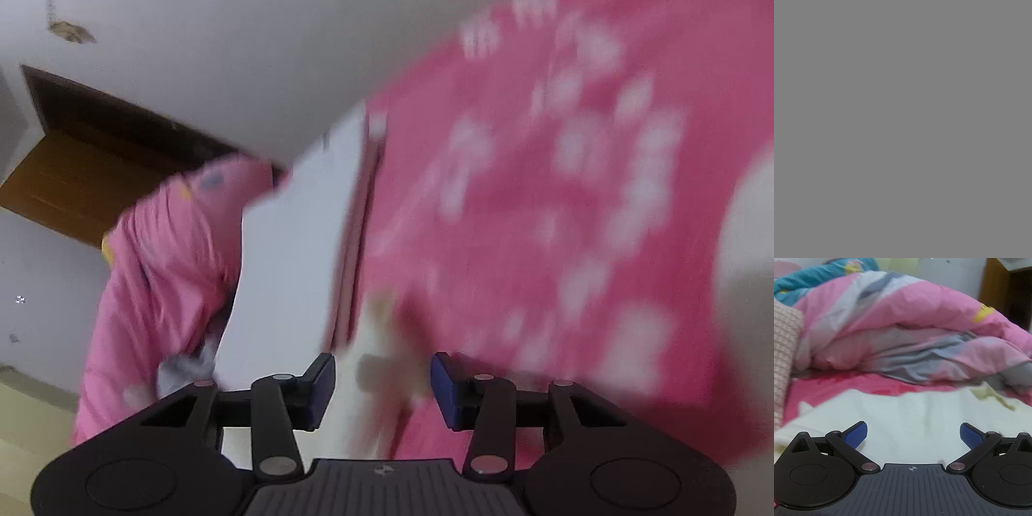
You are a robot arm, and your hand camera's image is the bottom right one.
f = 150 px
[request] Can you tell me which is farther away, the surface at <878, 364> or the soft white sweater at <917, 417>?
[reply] The surface at <878, 364>.
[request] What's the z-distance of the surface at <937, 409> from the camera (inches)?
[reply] 10.1 inches.
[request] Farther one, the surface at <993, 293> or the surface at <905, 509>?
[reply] The surface at <993, 293>.
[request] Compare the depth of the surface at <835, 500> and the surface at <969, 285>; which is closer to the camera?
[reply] The surface at <835, 500>.
